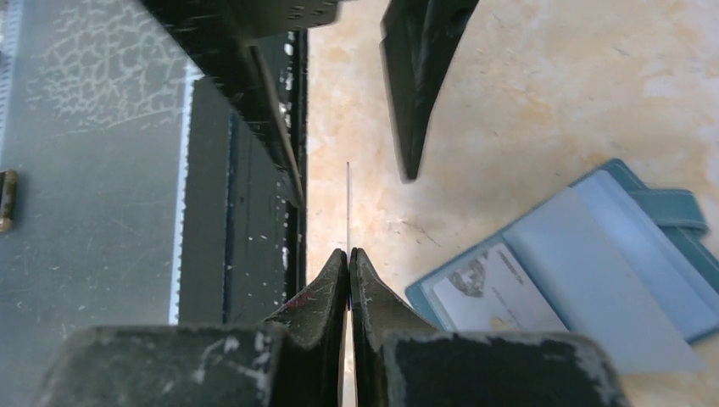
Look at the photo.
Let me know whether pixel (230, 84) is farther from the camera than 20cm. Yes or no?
No.
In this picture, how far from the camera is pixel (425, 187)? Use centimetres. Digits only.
26.8
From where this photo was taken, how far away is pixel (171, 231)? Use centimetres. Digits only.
35.4
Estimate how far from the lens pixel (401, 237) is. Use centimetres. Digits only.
27.0
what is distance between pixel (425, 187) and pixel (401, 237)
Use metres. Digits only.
0.041
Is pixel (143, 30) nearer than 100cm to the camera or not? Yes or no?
Yes.
